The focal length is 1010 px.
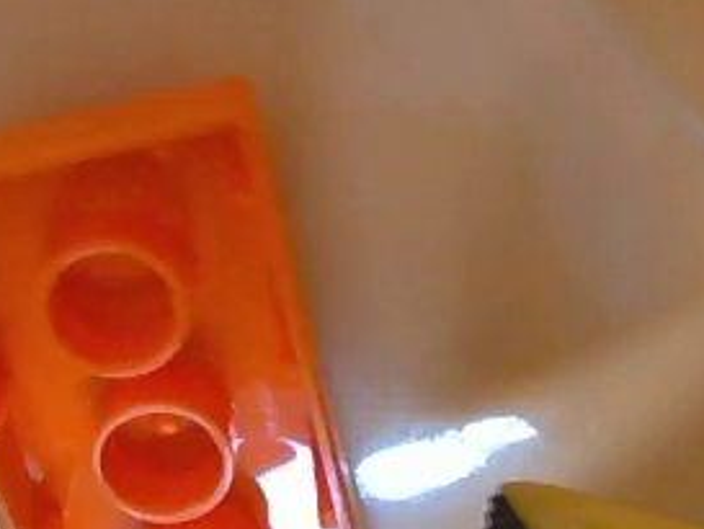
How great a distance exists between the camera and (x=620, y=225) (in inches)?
3.92

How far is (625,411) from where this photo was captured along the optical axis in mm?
109

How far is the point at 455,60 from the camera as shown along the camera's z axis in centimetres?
9.1

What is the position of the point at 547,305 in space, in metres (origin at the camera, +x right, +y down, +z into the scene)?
(0.019, 0.004, 0.102)

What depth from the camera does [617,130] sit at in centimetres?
9.5

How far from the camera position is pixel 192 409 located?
0.091 meters

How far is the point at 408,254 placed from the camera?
0.327 feet

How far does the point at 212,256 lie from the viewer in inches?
3.57

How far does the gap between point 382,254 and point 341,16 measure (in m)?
0.024

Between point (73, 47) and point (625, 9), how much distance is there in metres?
0.049

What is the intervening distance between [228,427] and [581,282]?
37mm

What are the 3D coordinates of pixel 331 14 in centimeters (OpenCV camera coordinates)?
(-0.2, -2.2, 8.9)

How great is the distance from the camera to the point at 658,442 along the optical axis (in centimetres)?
11.1

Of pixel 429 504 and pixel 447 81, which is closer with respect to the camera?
pixel 447 81

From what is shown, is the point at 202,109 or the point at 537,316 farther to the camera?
the point at 537,316

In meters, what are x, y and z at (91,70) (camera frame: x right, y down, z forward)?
(-0.024, -0.017, 0.088)

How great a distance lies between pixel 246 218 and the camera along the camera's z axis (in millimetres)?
88

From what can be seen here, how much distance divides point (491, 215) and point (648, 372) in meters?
0.024

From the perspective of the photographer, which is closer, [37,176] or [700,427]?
[37,176]

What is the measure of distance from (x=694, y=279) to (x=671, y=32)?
0.084ft
